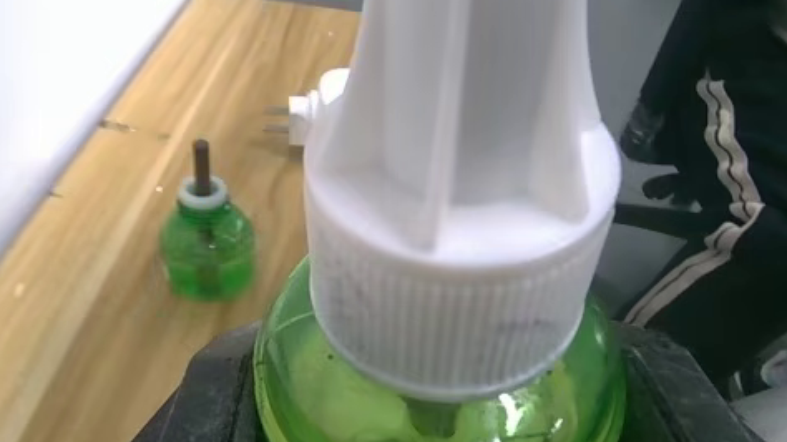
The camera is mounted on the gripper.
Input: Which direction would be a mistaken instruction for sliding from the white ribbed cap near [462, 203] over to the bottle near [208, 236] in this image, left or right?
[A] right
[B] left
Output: A
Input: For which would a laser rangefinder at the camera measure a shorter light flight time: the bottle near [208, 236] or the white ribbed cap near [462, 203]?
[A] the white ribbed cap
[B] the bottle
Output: A
